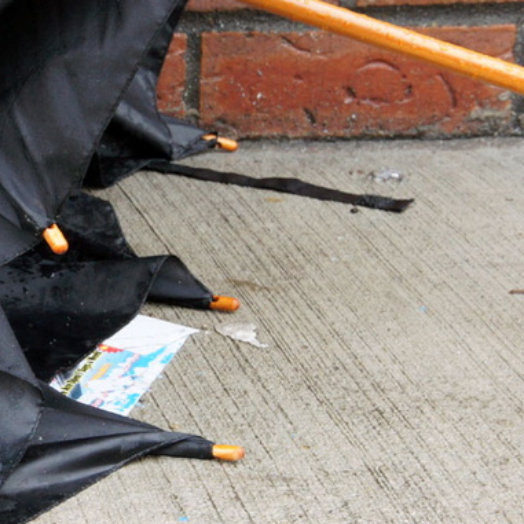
(1) how far away is the single red brick at <345, 85> from the camera in this shot
Solution: Approximately 111.4 centimetres
(2) what depth is point <189, 227> at
Solution: Approximately 103.7 centimetres
(3) Which one's further back, point <418, 376> or point <351, 173>?
Solution: Point <351, 173>
(4) Estimate the camera's range to point <333, 84>.
Solution: Approximately 111.4 centimetres
(5) How much is the distance from the single red brick at <345, 85> to point <333, 84>?
Solution: Approximately 0.8 centimetres
